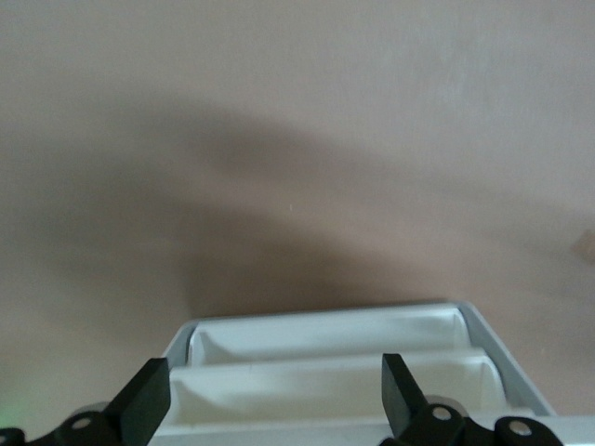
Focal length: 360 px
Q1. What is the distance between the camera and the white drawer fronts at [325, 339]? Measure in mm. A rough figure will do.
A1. 346

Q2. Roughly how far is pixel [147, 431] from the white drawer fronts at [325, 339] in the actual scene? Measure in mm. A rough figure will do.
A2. 234

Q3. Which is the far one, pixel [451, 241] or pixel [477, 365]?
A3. pixel [451, 241]

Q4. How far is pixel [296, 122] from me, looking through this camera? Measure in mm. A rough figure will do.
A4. 300

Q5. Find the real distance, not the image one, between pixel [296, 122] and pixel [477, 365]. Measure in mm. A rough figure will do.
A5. 233

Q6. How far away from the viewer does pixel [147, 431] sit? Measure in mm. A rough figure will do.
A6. 129

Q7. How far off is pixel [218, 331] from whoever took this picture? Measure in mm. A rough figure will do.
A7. 353

